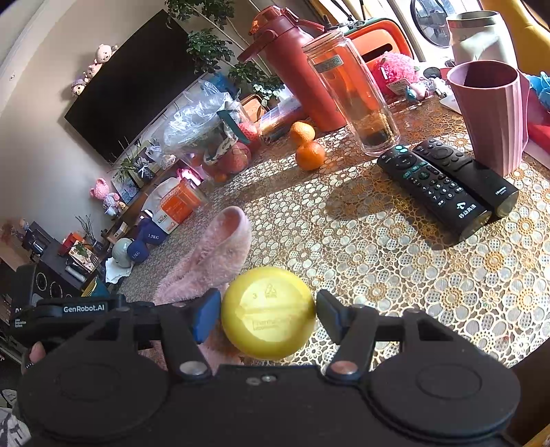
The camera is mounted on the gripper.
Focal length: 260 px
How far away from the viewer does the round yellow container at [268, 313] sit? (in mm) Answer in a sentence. Relative to the camera, the round yellow container at [268, 313] sits at a depth of 117mm.
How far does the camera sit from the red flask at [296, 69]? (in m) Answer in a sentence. The red flask at [296, 69] appears at a camera distance of 0.377m.
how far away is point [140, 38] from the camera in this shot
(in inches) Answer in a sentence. Relative to the camera, point [140, 38] sits at a depth of 50.5in.
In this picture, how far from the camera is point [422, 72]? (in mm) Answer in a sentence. Along the camera's viewing axis, point [422, 72] is 348mm out.
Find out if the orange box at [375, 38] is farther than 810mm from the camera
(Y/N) N.
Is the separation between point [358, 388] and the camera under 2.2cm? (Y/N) N.
